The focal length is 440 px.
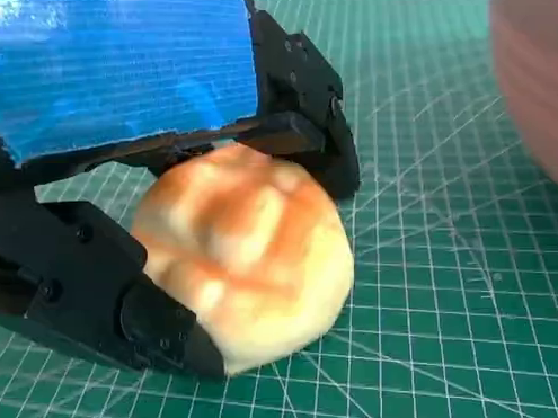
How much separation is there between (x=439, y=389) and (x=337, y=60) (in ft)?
0.687

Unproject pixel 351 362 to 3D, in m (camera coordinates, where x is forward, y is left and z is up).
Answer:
(0.141, -0.023, -0.048)

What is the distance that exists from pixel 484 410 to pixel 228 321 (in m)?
0.077

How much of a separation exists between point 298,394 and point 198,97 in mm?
98

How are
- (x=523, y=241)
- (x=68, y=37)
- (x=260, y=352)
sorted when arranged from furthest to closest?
1. (x=523, y=241)
2. (x=260, y=352)
3. (x=68, y=37)

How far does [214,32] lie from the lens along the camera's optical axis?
3.06 inches

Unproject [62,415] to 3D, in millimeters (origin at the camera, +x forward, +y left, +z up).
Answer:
(138, 69, -66)

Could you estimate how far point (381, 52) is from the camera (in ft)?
0.930

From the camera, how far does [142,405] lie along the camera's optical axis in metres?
0.138

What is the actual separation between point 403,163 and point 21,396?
0.177 meters

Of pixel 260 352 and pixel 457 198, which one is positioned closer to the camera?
pixel 260 352

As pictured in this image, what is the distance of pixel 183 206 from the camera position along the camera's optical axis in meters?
0.125

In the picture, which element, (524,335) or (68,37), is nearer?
(68,37)

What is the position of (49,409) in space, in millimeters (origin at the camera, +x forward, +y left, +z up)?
(139, 74, -65)

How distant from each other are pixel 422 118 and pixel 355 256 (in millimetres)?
97

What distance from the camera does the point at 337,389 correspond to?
5.34 inches

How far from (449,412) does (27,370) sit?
138 millimetres

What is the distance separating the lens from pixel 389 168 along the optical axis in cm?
20.4

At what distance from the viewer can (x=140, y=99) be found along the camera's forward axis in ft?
0.221

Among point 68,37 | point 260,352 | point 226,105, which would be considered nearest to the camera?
point 68,37

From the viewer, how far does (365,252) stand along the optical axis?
0.172 metres

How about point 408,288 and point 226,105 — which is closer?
point 226,105

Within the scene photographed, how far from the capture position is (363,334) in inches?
5.82
